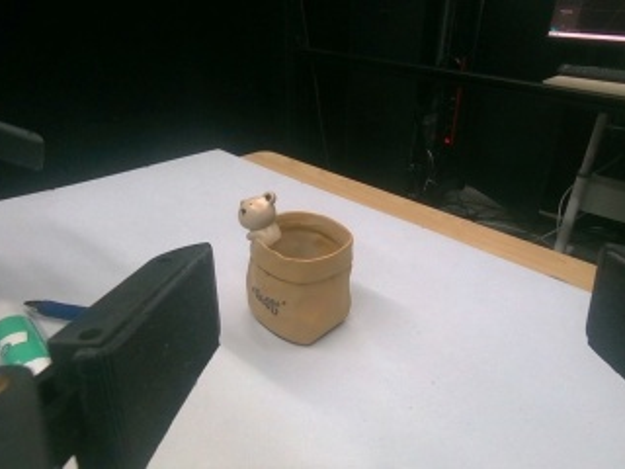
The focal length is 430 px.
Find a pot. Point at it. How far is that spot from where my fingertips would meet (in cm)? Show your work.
Where the fingertips would meet: pixel (389, 259), depth ≈ 11.2 cm
Pot: pixel (297, 280), depth ≈ 29.0 cm
Ahead = object depth − fingertip depth = 29.0 − 11.2 = 17.8 cm
Right of the fingertips ≈ -4.8 cm
Down from the fingertips ≈ 2.5 cm
Total distance = √(ahead² + right² + down²) = √(17.8² + (-4.8)² + 2.5²) = 18.6 cm
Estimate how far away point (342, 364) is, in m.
0.308
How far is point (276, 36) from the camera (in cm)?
143.0
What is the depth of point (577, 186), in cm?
156.1
